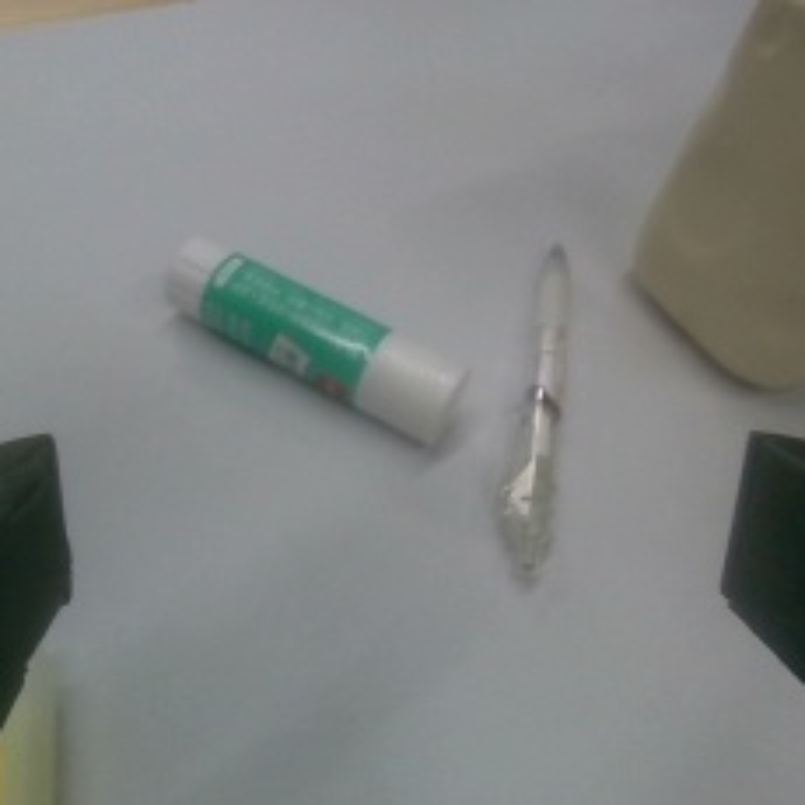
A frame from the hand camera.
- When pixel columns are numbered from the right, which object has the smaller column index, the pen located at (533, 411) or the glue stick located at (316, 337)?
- The pen.
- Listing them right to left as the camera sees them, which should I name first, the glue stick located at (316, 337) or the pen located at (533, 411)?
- The pen.
